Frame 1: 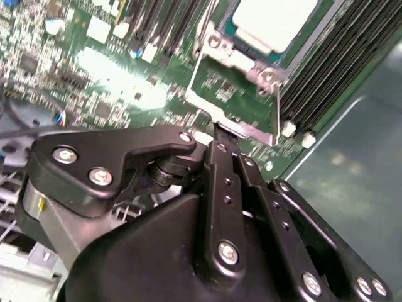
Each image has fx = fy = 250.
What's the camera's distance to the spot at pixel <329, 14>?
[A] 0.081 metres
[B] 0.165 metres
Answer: [B]
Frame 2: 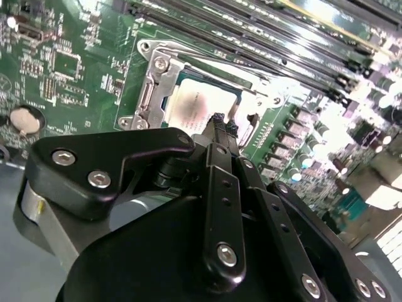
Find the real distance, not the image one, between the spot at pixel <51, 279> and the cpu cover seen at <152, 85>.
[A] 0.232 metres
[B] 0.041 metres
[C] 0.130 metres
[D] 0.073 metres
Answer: [C]
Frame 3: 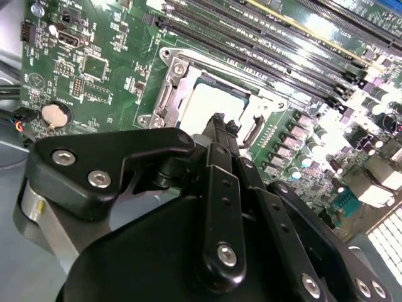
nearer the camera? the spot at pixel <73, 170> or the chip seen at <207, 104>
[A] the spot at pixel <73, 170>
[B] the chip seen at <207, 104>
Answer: [A]
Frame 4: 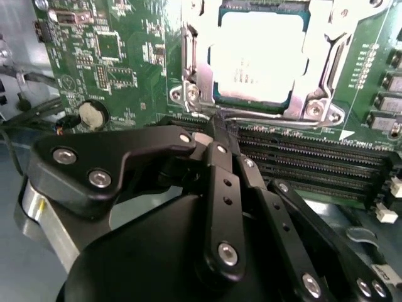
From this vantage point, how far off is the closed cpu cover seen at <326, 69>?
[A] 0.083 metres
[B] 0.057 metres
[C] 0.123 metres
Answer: [C]
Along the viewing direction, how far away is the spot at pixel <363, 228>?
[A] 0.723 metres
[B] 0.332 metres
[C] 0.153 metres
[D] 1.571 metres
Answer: [C]
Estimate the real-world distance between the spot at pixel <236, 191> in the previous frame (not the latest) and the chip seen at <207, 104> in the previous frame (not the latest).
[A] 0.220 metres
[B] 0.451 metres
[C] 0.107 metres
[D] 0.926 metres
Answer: [C]
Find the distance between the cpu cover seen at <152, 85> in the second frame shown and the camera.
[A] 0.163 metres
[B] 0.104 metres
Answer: [A]
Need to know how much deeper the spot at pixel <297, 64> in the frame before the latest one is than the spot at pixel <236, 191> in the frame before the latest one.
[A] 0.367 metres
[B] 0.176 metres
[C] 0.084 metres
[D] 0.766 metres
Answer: [C]
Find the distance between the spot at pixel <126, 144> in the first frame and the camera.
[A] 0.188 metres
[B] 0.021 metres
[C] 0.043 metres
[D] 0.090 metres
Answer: [D]
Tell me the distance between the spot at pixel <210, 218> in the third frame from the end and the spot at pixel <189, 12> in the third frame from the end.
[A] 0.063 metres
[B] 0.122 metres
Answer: [B]
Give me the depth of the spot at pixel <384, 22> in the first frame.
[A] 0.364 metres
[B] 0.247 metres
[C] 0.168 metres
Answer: [C]
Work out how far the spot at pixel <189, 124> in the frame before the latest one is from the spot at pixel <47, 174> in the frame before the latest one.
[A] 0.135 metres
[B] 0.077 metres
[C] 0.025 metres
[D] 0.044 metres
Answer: [A]
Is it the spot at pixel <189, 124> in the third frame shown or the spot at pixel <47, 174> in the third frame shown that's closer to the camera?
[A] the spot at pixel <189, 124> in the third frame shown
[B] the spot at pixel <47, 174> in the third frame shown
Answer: [B]
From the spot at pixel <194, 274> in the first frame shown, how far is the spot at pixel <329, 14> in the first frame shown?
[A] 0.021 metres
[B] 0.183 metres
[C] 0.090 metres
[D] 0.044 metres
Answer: [B]
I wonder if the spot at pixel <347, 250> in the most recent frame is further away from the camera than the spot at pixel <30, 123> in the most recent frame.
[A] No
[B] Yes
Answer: [A]
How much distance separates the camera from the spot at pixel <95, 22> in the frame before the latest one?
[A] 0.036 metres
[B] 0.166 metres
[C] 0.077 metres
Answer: [B]
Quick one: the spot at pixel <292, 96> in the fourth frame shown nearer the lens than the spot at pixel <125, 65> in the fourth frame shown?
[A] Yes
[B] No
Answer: [A]
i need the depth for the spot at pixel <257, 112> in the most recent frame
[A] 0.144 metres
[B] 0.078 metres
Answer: [A]
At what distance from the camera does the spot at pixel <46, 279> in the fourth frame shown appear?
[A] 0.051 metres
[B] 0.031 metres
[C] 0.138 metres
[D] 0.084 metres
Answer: [C]
